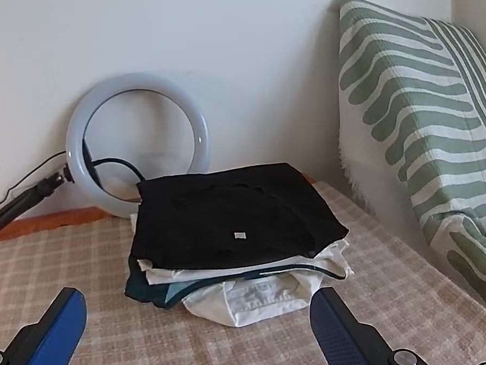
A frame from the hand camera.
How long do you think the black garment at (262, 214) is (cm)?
24.0 centimeters, roughly.

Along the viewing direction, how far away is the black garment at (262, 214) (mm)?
402 millimeters.

